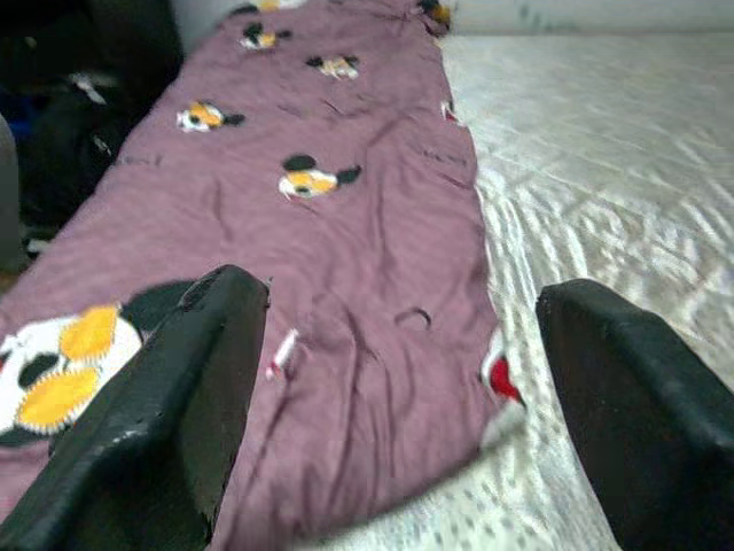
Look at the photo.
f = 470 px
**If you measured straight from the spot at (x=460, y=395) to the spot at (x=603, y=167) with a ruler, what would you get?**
55.8 cm

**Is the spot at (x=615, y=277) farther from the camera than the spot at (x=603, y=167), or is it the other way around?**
the spot at (x=603, y=167)

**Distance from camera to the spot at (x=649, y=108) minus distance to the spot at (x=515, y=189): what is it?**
20.3 cm

